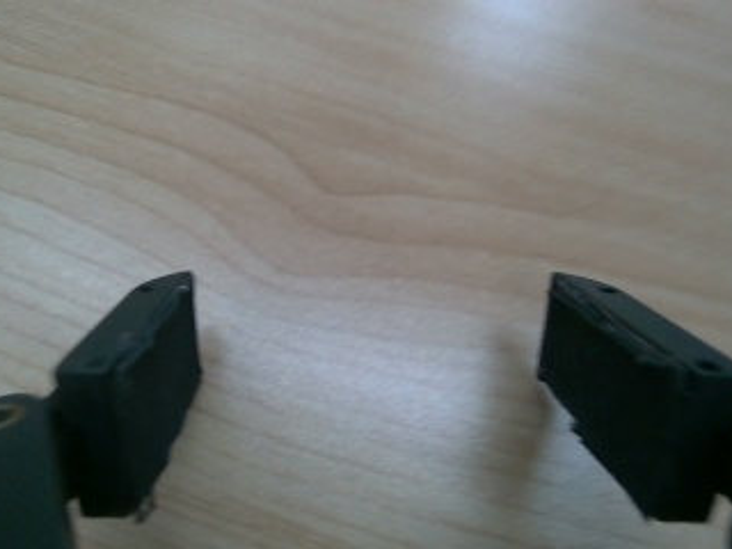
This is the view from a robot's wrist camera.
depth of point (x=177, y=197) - 122 millimeters
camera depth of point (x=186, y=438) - 98 millimeters
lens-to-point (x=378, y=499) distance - 99 millimeters
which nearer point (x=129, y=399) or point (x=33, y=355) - Point (x=129, y=399)
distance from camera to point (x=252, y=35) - 150 millimeters
